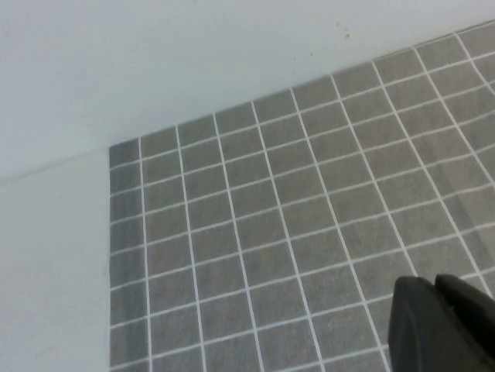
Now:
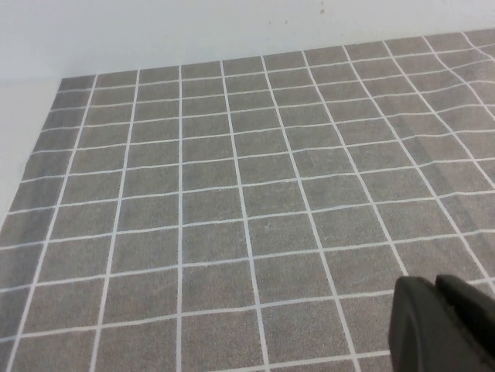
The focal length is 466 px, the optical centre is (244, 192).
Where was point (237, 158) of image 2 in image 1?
[289, 242]
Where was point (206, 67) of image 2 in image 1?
[240, 112]
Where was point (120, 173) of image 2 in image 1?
[189, 271]
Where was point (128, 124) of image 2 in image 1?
[182, 205]
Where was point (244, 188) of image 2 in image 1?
[301, 282]
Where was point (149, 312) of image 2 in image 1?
out of view
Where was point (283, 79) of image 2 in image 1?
[317, 122]
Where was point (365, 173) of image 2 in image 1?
[410, 251]
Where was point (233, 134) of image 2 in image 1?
[281, 209]
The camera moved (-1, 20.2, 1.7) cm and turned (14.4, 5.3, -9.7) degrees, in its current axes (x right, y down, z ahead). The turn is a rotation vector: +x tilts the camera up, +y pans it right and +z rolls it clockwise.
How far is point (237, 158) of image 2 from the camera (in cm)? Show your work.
Same point in image 1: (289, 242)
Lens distortion: small
With the camera's turn undone = (289, 242) rotated by (-14.4, -5.3, 9.7) degrees = (227, 369)
Disparity in y = 369 − 158 = 211 px
Pixels from centre = 369 − 192 = 177 px
Depth = (focal length × move down − pixels from centre × move ahead) / disparity = (466 × 20.2 − 177 × 1.7) / 211 = (9413.2 − 300.9) / 211 = 9112.3 / 211 = 43.2 cm
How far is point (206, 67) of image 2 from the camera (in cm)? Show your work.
Same point in image 1: (240, 112)
Lens distortion: small
With the camera's turn undone = (240, 112) rotated by (-14.4, -5.3, 9.7) degrees = (201, 226)
Disparity in y = 226 − 67 = 159 px
Pixels from centre = 226 − 192 = 34 px
Depth = (focal length × move down − pixels from centre × move ahead) / disparity = (466 × 20.2 − 34 × 1.7) / 159 = (9413.2 − 57.8) / 159 = 9355.4 / 159 = 58.8 cm
